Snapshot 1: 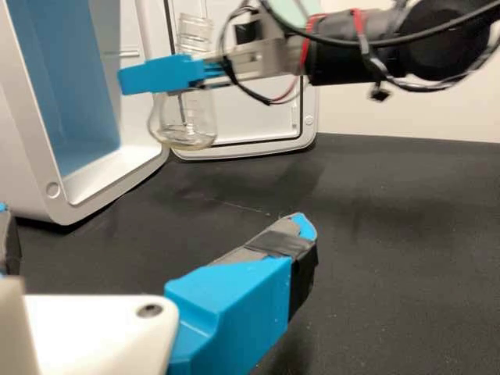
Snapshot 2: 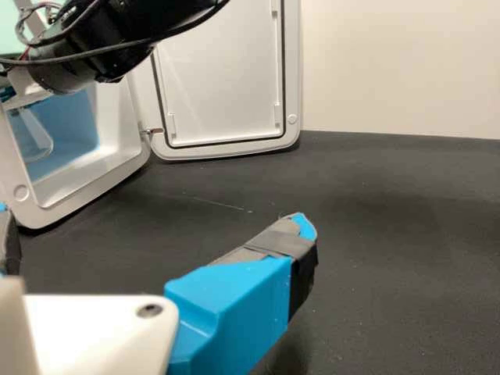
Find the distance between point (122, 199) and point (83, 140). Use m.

0.184

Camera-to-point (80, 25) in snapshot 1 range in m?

0.537

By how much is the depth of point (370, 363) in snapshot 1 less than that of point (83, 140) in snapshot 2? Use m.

0.354

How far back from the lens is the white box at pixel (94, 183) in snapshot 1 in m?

0.470

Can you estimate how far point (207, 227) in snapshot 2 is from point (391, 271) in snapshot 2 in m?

0.198

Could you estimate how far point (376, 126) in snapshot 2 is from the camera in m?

0.667

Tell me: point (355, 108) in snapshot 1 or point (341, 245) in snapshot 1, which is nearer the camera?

point (341, 245) in snapshot 1

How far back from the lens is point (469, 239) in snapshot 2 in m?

0.357

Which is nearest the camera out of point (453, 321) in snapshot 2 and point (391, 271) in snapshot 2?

point (453, 321) in snapshot 2

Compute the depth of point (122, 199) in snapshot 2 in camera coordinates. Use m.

0.481

